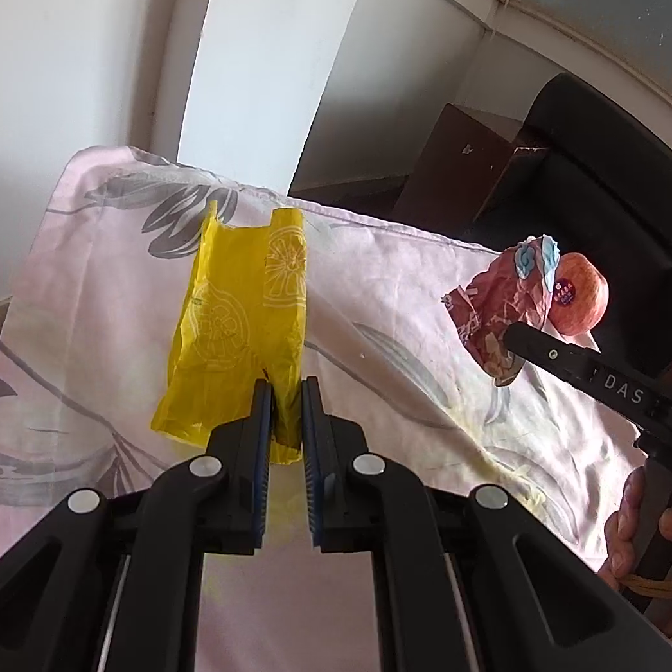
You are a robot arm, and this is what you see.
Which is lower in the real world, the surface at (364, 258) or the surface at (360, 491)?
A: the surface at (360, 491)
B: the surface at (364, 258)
B: the surface at (364, 258)
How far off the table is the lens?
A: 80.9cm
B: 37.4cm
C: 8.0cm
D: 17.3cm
D: 17.3cm
